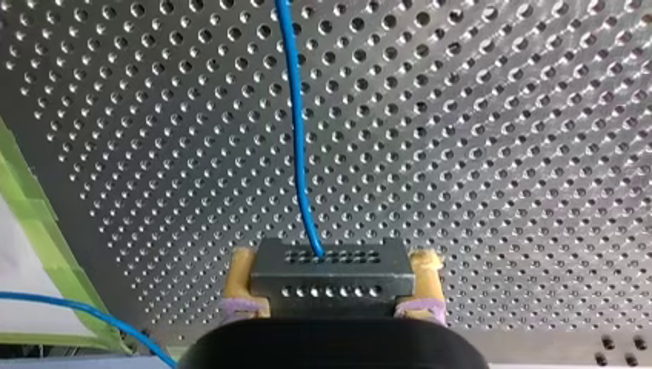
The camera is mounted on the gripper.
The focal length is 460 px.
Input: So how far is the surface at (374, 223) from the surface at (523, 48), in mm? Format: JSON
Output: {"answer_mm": 174}
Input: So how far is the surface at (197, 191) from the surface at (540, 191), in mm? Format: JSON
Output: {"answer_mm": 275}
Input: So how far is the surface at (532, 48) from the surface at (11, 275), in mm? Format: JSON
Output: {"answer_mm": 517}
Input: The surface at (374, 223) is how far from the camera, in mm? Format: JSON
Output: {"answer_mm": 391}
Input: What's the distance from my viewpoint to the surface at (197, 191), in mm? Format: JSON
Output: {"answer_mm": 391}
